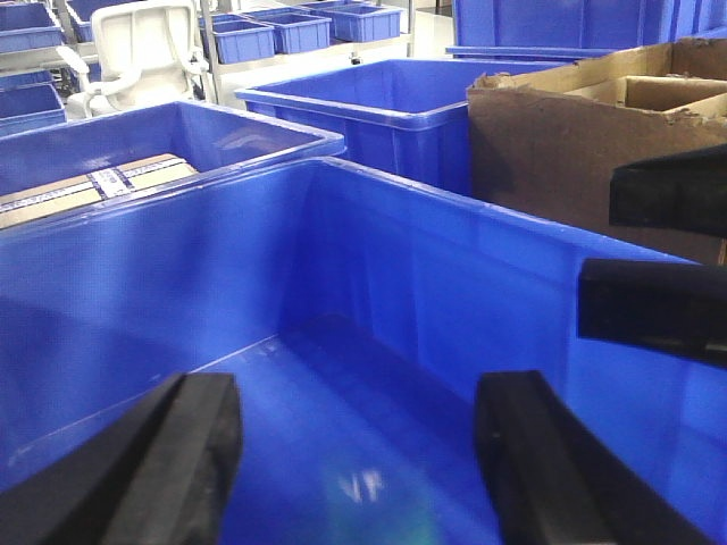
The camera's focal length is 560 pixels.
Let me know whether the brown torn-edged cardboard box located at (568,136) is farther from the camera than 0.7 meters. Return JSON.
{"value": false}
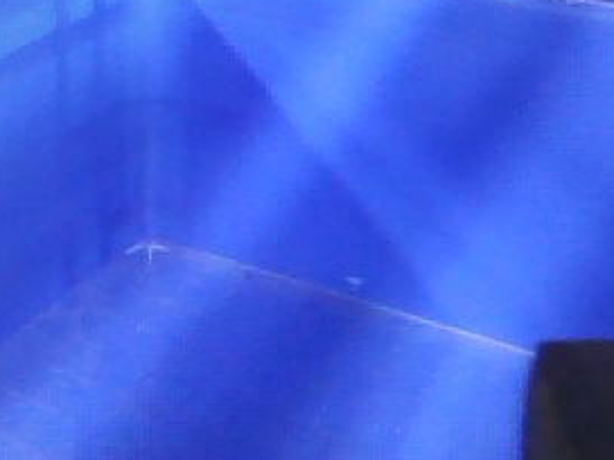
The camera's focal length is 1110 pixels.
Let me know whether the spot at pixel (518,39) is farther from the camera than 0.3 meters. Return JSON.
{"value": true}
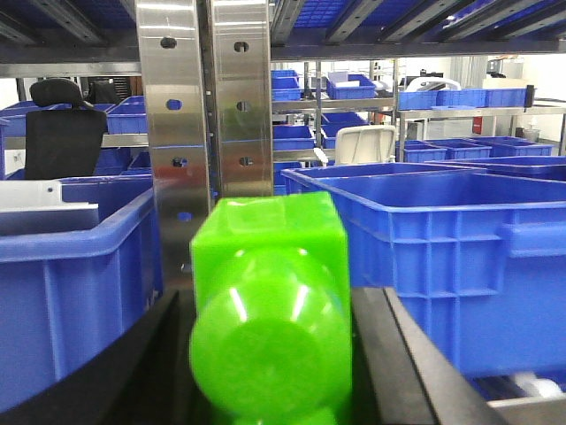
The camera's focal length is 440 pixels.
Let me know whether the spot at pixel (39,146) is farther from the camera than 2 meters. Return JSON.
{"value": true}
